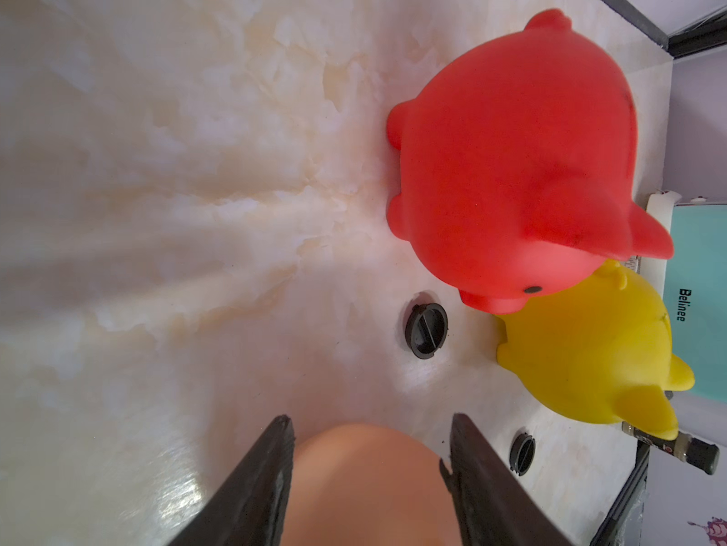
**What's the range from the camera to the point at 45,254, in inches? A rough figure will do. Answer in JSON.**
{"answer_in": 4}

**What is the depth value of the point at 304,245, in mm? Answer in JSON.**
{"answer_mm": 153}

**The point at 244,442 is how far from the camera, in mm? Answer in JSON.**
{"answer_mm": 149}

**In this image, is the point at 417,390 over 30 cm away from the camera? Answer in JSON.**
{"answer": false}

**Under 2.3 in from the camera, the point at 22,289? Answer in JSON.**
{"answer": false}

